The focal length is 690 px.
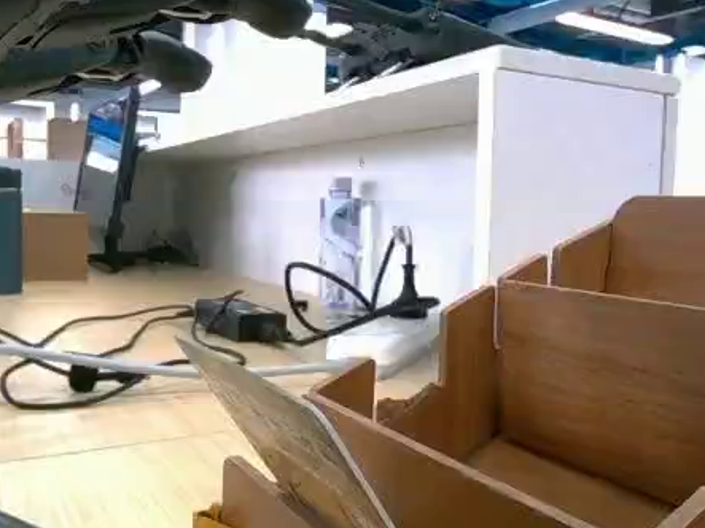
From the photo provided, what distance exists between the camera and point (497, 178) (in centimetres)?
49.8

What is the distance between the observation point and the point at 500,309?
0.236m

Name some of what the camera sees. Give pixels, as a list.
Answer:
- card [306,462]

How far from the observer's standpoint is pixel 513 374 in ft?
0.775

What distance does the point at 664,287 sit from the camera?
248 mm

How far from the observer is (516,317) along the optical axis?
0.231 metres

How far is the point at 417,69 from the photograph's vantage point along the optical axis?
561 millimetres
